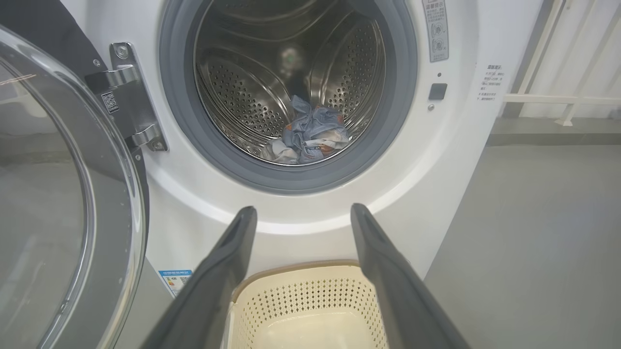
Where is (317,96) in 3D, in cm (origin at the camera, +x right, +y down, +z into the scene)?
(1.9, -19.0, 62.9)

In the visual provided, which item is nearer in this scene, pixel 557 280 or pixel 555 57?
pixel 557 280

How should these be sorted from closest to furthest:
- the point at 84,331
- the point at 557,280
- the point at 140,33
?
the point at 84,331, the point at 140,33, the point at 557,280

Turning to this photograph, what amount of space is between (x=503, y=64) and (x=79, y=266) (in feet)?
1.709

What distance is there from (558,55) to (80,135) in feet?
5.462

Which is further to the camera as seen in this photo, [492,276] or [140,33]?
[492,276]

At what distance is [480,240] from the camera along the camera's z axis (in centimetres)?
67.7

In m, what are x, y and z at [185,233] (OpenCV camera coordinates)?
(-0.213, 0.113, 0.404)

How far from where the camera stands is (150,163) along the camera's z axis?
1.115 feet

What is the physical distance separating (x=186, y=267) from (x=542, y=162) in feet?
4.822

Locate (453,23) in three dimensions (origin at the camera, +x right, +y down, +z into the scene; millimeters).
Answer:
(172, -173, 275)

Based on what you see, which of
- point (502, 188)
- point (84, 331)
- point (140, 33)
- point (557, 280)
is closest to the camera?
point (84, 331)

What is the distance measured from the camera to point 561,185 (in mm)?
894

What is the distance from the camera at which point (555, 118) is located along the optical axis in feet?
3.928

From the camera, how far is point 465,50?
28.9 centimetres

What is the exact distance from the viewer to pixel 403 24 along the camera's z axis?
0.897ft

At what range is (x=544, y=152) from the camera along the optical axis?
3.706 feet

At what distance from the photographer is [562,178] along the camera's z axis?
0.941m

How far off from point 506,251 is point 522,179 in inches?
19.11

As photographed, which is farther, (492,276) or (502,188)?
(502,188)

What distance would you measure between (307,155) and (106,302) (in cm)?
34.6

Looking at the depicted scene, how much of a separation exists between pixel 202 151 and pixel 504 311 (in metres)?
0.690

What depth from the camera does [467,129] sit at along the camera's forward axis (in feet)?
1.104
